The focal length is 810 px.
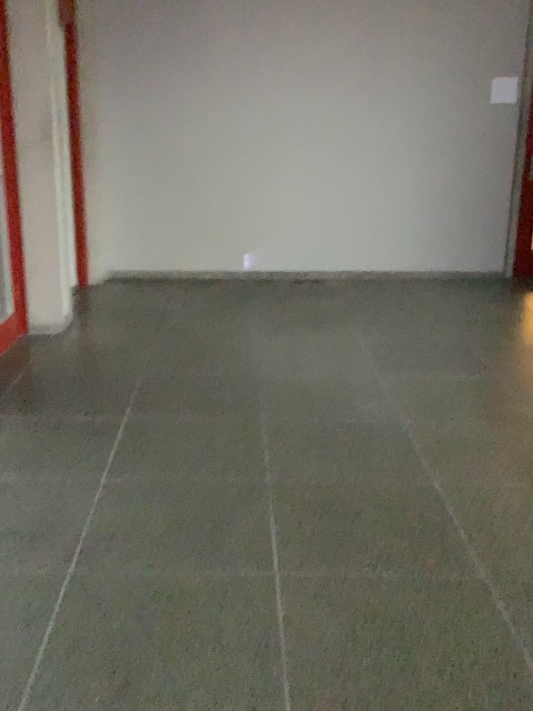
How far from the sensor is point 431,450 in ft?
12.2

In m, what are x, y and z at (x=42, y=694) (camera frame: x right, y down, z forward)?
(-0.59, 0.89, 2.14)

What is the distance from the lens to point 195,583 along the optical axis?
265cm

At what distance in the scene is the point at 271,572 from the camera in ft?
8.97

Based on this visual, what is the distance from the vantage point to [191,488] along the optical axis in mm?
3309

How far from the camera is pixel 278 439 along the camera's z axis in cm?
381

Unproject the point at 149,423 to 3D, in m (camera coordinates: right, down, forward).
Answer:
(-0.57, 0.33, 3.94)

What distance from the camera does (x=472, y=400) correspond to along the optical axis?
173 inches

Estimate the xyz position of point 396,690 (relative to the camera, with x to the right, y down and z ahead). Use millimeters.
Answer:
(347, 893, 2220)

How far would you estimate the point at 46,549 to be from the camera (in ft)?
9.25

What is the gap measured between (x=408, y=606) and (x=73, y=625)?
3.38ft

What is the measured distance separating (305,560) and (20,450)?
151 centimetres

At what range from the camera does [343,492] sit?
3313mm

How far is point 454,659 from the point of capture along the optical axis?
92.3 inches
